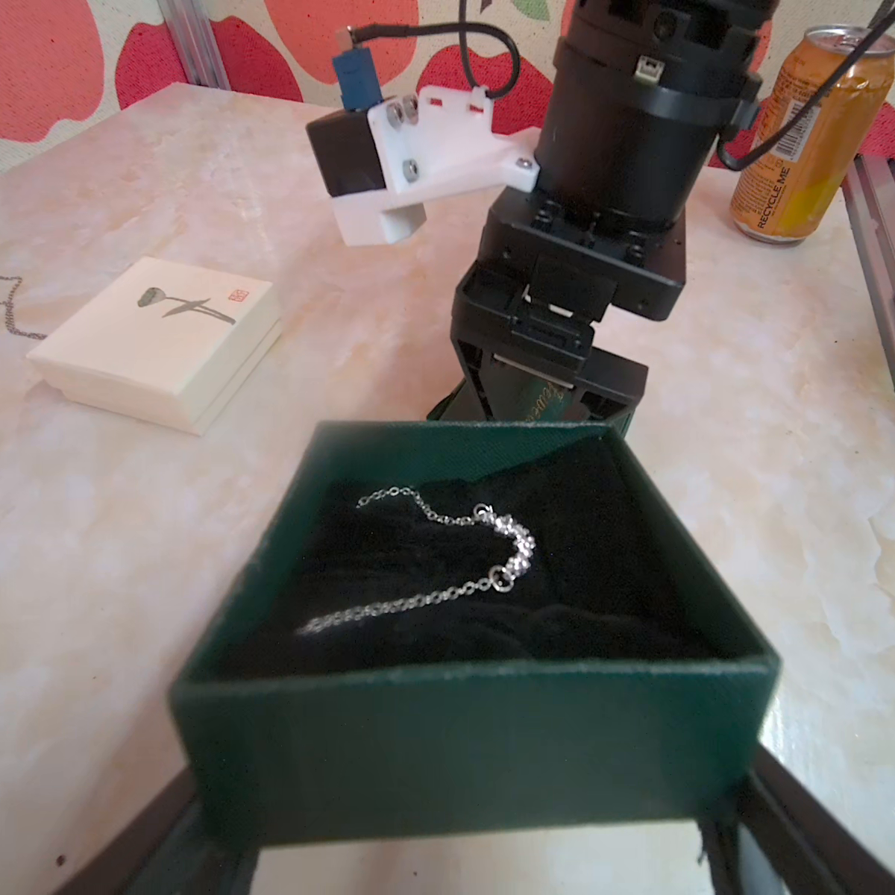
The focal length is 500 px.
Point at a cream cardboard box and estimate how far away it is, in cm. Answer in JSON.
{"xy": [157, 352], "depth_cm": 25.5}
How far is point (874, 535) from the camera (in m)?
0.236
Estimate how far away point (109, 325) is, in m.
0.266
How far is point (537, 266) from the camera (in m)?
0.164
